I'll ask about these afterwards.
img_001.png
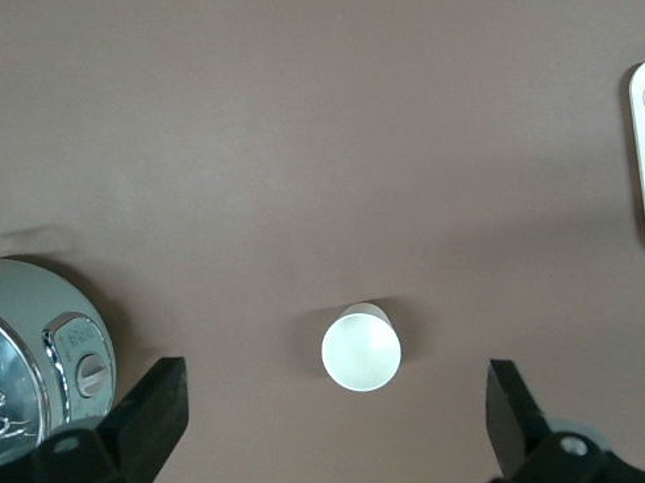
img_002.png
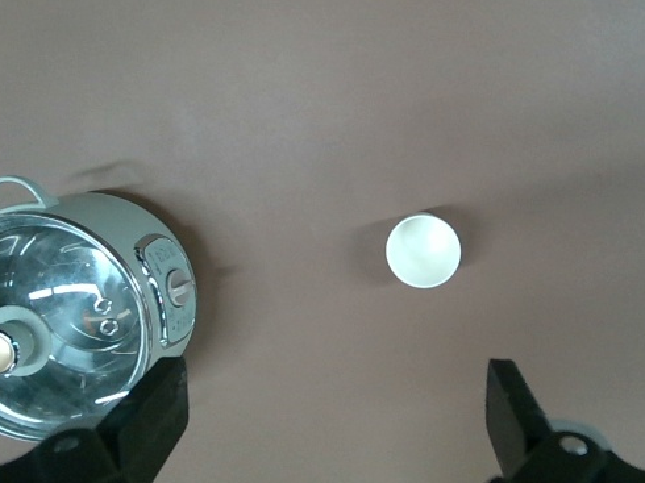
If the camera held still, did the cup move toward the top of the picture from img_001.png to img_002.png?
yes

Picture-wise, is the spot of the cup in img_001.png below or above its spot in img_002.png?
below

